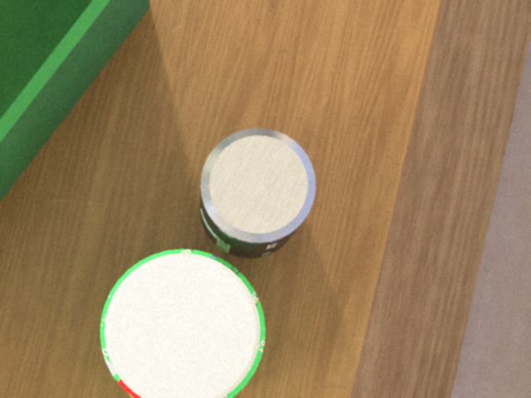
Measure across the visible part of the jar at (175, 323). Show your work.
Physical size ≈ 7.5 cm
Endpoints: (101, 323), (264, 323)
Apparent size = 264 − 101 = 163 px
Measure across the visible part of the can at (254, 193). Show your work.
Physical size ≈ 5.2 cm
Endpoints: (200, 193), (314, 193)
Apparent size = 314 − 200 = 114 px
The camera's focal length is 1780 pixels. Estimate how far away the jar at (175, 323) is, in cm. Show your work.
Depth = focal length × physical size ÷ apparent size = 1780 × 7.5 ÷ 163 = 81.9 cm
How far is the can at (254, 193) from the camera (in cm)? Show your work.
Depth = focal length × physical size ÷ apparent size = 1780 × 5.2 ÷ 114 = 81.2 cm
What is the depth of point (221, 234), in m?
0.835
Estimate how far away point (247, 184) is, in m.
0.811
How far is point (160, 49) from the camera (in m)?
0.950
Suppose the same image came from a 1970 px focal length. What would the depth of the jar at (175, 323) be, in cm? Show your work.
Depth = focal length × physical size ÷ apparent size = 1970 × 7.5 ÷ 163 = 90.6 cm
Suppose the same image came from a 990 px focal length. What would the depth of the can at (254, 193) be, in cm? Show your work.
Depth = focal length × physical size ÷ apparent size = 990 × 5.2 ÷ 114 = 45.2 cm
